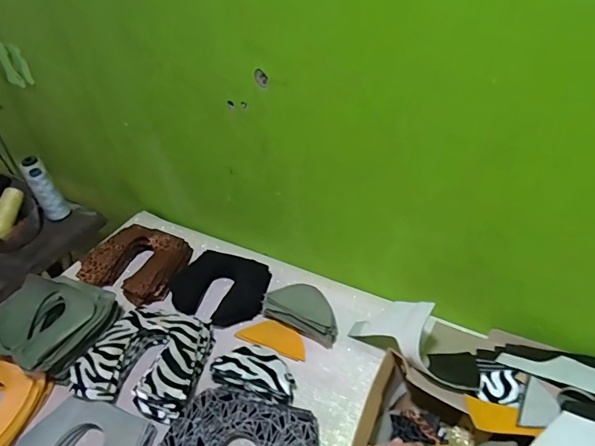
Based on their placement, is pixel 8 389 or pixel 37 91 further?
pixel 37 91

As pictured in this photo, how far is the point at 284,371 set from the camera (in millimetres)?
592

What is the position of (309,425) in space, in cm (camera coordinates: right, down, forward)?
(1.5, 24.5, 53.5)

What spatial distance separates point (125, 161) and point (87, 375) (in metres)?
0.413

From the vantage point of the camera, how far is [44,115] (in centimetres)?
95.3

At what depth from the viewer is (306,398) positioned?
0.598 m

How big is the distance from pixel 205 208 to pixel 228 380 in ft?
1.122

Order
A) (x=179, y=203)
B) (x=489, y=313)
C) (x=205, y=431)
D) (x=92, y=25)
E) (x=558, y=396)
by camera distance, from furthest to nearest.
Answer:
(x=179, y=203)
(x=92, y=25)
(x=489, y=313)
(x=205, y=431)
(x=558, y=396)

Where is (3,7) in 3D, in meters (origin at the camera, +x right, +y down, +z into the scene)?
(-0.487, -0.359, 0.765)

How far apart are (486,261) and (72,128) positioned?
85.1 centimetres

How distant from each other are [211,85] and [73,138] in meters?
0.486

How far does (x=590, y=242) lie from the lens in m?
0.468

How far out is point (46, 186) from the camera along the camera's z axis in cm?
90.0

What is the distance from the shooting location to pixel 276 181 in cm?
68.3

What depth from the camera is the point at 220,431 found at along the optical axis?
545 mm

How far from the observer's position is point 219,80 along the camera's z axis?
0.618 m

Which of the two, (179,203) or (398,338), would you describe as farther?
(179,203)

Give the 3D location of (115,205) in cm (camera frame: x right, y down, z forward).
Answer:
(-38.5, -3.8, 96.4)

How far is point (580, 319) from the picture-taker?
0.530 metres

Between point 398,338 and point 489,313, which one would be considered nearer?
point 398,338

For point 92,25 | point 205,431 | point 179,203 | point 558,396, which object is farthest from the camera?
point 179,203

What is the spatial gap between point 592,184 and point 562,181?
2.9 centimetres

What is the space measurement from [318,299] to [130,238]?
373 mm
